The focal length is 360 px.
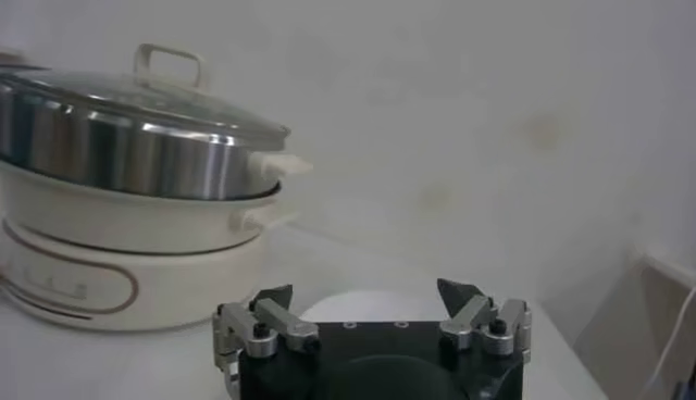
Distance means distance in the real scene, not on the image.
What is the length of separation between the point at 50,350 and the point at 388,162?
0.559 meters

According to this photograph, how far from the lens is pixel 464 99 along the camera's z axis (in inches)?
25.78

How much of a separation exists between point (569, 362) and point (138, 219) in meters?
0.572

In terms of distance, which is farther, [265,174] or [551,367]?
[551,367]

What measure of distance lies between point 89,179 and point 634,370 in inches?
36.48

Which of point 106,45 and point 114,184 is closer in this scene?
point 114,184

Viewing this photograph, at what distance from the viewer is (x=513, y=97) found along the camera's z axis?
63.8 centimetres

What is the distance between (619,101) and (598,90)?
0.127 ft

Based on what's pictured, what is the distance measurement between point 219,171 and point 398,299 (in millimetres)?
320

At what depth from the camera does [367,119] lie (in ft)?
2.296

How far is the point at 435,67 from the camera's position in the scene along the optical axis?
0.656 metres

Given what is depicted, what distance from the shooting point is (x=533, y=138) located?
64.4 centimetres

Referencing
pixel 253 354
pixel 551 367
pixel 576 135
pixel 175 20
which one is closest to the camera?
pixel 253 354

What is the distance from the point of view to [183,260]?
0.345m

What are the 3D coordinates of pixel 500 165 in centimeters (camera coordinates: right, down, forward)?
(27.8, -7.6, 66.3)

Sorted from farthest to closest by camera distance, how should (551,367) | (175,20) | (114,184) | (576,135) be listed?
(175,20)
(576,135)
(551,367)
(114,184)

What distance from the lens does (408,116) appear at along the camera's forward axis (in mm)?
682

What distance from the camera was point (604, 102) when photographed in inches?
24.12

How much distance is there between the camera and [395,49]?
666mm

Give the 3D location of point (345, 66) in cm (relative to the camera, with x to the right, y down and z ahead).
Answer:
(-1.1, -27.1, 69.5)

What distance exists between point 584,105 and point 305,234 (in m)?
0.566

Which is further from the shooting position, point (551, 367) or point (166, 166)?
point (551, 367)

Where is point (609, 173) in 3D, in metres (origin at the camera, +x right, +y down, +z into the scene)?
(0.460, -0.059, 0.631)
